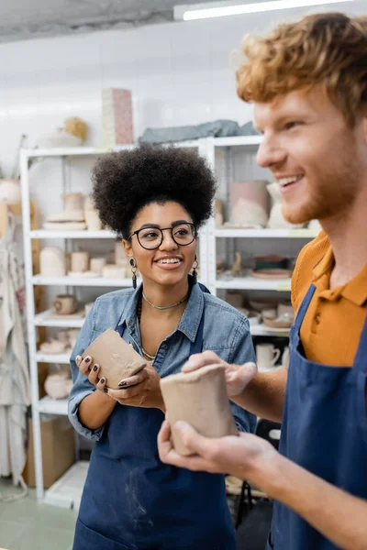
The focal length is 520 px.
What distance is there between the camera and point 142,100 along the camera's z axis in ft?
12.0

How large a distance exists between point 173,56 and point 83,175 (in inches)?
41.3

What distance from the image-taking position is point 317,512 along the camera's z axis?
71cm

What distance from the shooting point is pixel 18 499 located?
3.59 metres

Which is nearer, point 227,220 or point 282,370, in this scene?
point 282,370

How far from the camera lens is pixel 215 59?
3.51 m

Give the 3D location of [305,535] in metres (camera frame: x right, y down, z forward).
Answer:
(0.22, 0.47, 0.95)

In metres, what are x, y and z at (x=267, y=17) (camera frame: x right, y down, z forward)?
(0.54, -1.67, 3.38)

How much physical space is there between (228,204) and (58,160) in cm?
131

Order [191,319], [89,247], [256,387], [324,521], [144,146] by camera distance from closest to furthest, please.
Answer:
[324,521]
[256,387]
[191,319]
[144,146]
[89,247]

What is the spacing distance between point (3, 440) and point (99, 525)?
7.94ft

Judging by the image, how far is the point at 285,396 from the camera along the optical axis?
1.04 meters

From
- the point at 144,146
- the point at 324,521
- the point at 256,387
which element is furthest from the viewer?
the point at 144,146

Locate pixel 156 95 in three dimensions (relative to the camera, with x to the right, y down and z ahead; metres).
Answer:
(-0.19, -1.25, 3.64)

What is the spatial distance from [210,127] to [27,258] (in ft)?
4.82

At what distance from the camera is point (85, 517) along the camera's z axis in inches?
60.5

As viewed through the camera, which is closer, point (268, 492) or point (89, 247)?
point (268, 492)

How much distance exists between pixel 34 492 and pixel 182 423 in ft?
10.8

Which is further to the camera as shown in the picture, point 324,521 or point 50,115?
point 50,115

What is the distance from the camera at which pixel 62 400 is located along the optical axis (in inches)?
140

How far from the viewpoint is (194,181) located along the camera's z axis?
5.52ft

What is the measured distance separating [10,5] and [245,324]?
9.52ft

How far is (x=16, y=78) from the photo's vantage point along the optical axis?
3891mm
